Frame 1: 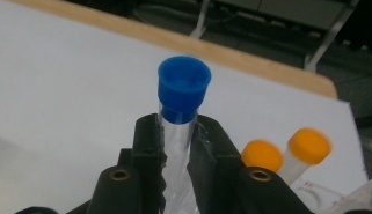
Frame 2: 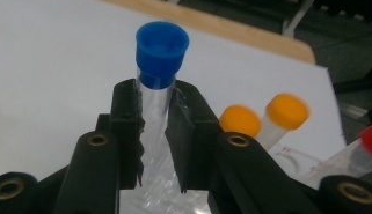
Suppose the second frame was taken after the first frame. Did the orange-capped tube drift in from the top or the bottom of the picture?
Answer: the bottom
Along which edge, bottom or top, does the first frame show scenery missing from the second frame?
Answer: top
